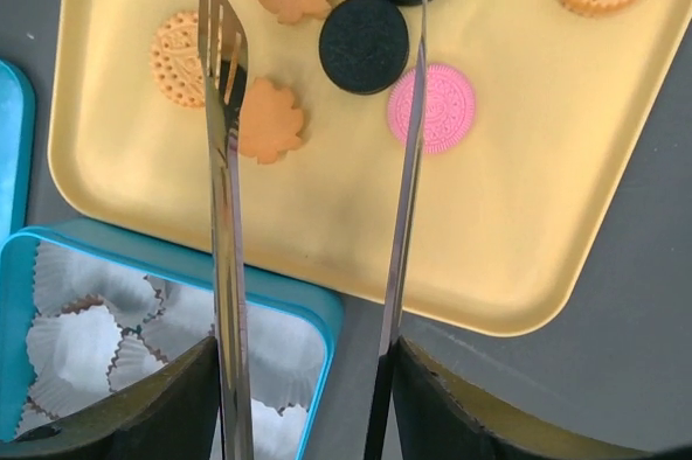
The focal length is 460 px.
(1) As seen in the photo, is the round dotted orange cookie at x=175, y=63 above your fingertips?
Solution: Yes.
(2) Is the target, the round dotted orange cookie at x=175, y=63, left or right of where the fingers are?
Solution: Left.
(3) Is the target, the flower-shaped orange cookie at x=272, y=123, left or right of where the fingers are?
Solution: Left.
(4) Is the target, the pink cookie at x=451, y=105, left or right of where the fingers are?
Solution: Right.
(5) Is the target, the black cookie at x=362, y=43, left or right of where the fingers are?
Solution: Right.
